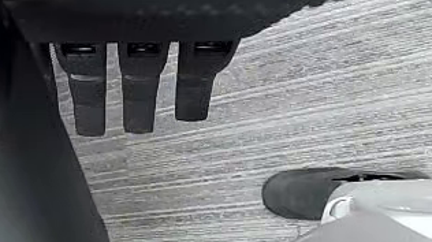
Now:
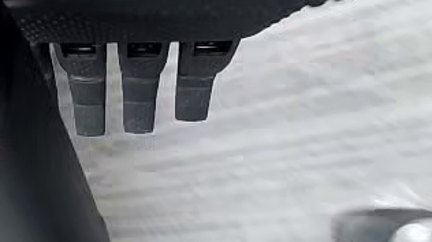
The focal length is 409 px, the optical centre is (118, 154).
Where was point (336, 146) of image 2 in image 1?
[386, 122]
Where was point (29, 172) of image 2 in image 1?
on the gripper
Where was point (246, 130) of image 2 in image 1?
[286, 105]
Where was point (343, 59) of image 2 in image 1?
[394, 29]
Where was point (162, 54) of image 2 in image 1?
on the gripper
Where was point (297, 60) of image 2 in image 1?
[343, 30]
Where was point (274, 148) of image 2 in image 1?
[317, 124]
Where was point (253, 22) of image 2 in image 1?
on the gripper
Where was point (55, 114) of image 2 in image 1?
on the gripper
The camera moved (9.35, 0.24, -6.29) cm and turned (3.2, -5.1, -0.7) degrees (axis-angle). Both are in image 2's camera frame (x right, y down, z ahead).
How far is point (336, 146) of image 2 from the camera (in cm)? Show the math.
Same point in image 1: (386, 122)
Lens distortion: small
With the camera's turn undone = (386, 122) rotated by (-3.2, 5.1, 0.7) degrees = (441, 147)
Disparity in x = 441 - 336 = 105 px
Pixels from centre = 441 - 118 = 323 px
Depth = (focal length * move right - pixels from centre * move ahead) / disparity = (409 * 9.35 - 323 * (-6.29)) / 105 = (3824.15 - (-2031.67)) / 105 = 5855.82 / 105 = 55.8 cm
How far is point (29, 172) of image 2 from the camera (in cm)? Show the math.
Same point in image 1: it moves with the camera, so can't triangulate
Estimated depth: about 6.2 cm
